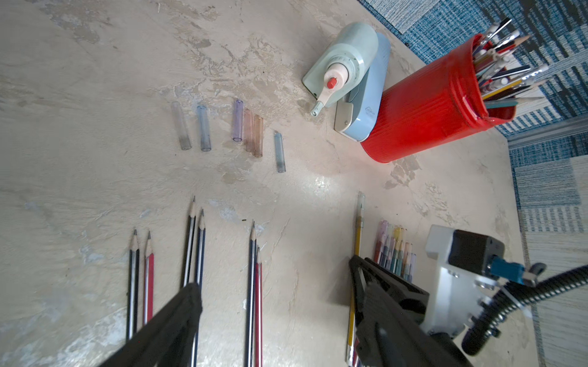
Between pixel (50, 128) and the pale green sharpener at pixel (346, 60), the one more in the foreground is pixel (50, 128).
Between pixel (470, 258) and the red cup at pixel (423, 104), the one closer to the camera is pixel (470, 258).
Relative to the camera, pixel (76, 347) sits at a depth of 148 millimeters.
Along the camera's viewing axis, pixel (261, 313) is 207 millimeters out.
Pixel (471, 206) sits 452 millimeters from the camera.
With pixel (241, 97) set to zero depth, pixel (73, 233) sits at -88 millimeters.
